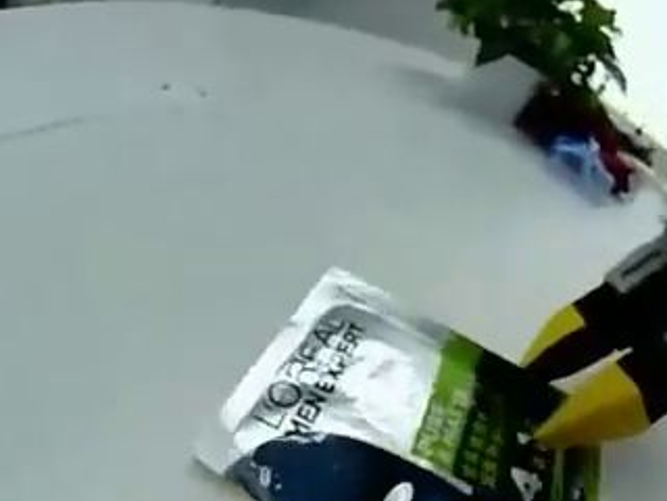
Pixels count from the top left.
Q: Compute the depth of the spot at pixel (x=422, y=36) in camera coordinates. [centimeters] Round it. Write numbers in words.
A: Two hundred eighteen centimetres.
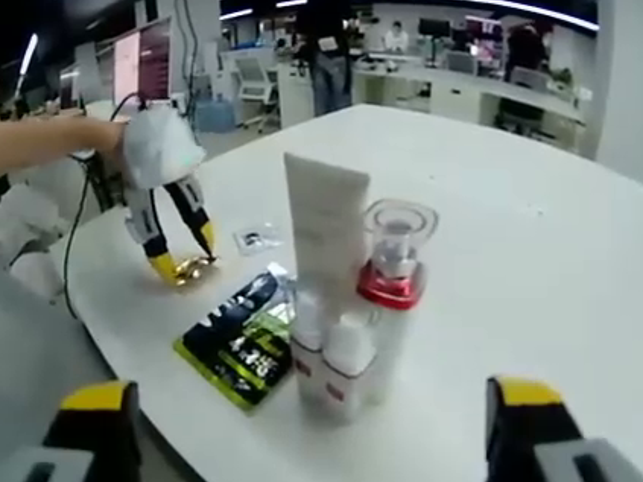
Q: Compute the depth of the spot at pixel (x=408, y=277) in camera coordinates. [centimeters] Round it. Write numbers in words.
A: Seventeen centimetres.
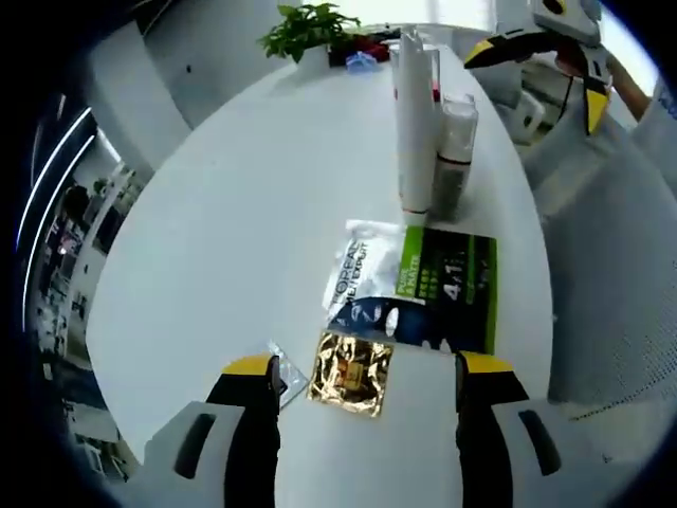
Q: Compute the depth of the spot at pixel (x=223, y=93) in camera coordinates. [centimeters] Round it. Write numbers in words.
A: One hundred seventy-two centimetres.
